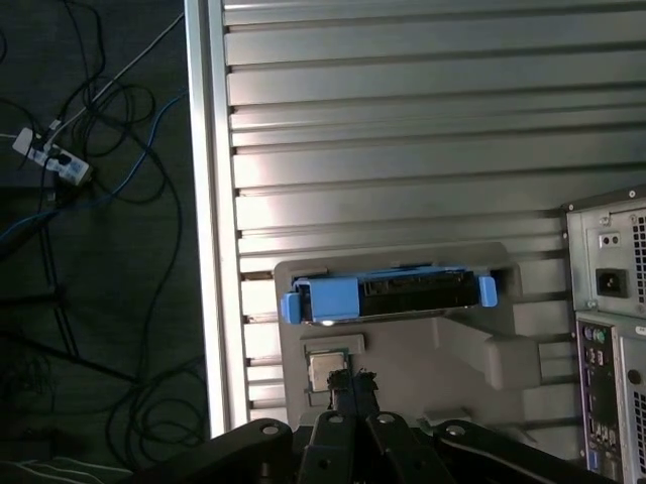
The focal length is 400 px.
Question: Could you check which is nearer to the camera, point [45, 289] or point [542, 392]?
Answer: The closer one is point [542, 392].

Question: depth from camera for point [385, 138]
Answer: Around 37.7 centimeters.

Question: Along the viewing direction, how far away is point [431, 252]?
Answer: About 37.0 centimeters.

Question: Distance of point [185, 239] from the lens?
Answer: Close to 115.0 centimeters.

